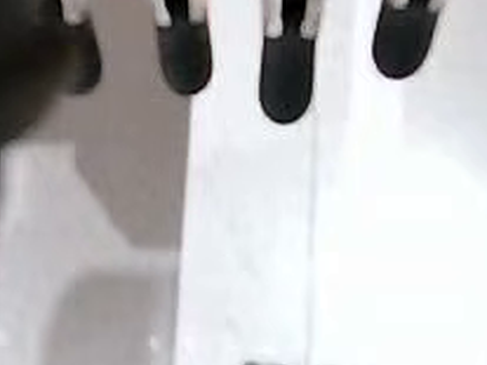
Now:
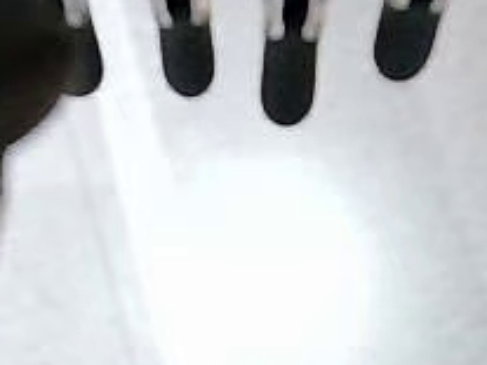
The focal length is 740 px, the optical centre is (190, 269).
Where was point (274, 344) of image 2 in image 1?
out of view
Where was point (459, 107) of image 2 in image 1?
out of view
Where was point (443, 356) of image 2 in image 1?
out of view
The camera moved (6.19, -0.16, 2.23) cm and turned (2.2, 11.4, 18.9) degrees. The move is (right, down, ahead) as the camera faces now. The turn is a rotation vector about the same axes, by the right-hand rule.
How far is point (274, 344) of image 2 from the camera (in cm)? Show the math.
In image 1: out of view, so can't triangulate
Depth ≈ 69.5 cm
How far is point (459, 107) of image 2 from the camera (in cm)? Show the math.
In image 1: out of view, so can't triangulate
Depth ≈ 72.4 cm
